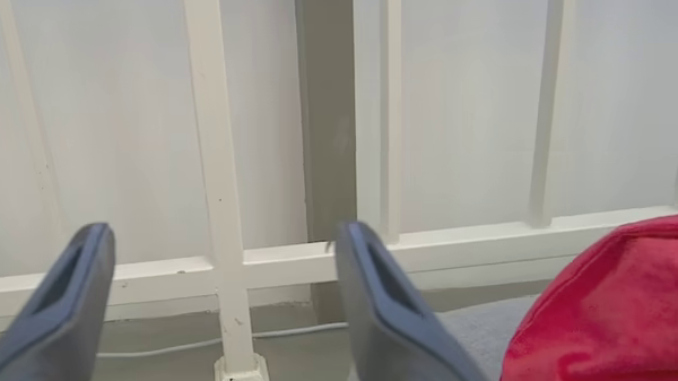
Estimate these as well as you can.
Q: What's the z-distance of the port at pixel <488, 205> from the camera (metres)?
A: There isn't a port in this view.
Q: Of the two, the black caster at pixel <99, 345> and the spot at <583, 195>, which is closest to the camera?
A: I can't tell, because I don't see any black caster.
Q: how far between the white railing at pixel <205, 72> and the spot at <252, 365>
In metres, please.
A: 0.392 m
